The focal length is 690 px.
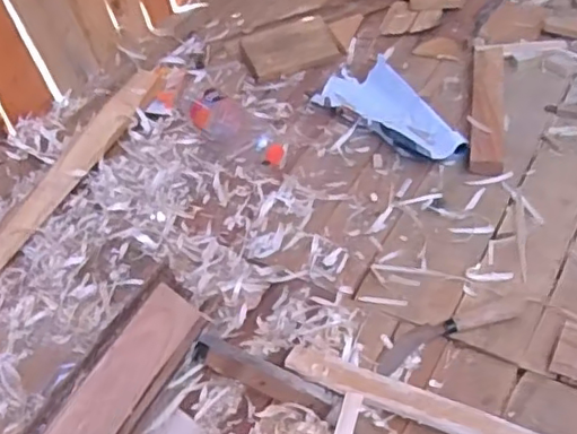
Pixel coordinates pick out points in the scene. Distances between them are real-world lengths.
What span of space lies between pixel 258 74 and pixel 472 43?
36.6cm

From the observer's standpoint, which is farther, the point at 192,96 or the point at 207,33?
the point at 207,33

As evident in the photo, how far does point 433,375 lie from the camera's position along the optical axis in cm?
76.2

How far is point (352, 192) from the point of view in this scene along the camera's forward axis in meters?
0.97

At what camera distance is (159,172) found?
103.5 cm

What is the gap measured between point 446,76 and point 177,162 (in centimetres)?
45.6

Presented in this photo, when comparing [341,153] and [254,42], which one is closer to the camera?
[341,153]

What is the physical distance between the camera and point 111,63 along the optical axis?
3.898ft

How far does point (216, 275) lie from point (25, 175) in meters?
0.35

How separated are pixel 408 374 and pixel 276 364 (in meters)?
0.15

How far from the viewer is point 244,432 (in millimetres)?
735

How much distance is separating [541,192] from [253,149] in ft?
1.36

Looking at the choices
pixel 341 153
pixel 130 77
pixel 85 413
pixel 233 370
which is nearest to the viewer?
pixel 85 413

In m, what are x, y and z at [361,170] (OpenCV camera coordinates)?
(0.106, -0.068, 1.000)

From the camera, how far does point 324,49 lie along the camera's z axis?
118.3 centimetres

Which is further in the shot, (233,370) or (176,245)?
(176,245)

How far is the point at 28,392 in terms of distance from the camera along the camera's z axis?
0.80m

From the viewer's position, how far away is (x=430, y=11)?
1227mm

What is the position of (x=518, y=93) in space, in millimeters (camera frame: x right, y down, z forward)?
(360, -193, 1073)

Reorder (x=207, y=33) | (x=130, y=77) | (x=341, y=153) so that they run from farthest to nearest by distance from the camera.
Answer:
(x=207, y=33)
(x=130, y=77)
(x=341, y=153)

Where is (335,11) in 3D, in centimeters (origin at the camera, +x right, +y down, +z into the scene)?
(8.6, -36.9, 125.8)

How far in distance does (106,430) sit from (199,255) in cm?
26.6

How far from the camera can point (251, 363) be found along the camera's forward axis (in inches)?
31.06
